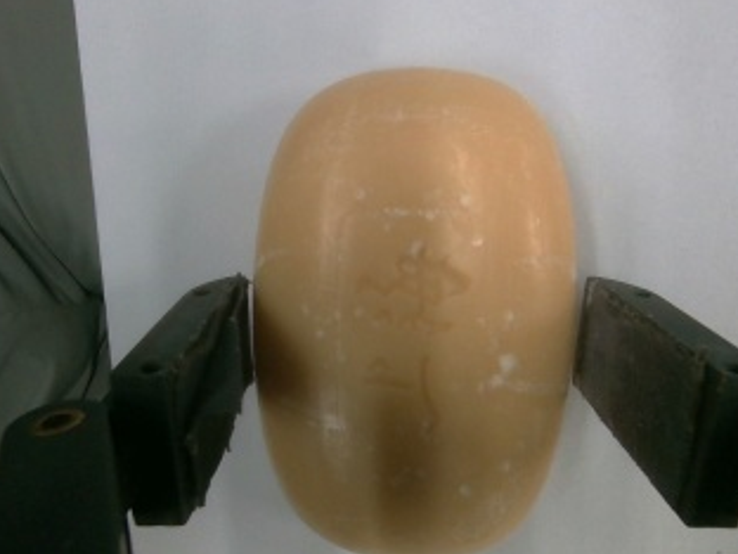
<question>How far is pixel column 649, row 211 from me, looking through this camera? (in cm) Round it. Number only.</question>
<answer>11</answer>
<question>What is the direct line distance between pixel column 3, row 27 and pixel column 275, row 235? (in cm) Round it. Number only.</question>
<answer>18</answer>
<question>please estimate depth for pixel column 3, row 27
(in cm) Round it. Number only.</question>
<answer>19</answer>
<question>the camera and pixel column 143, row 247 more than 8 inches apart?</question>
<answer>no</answer>
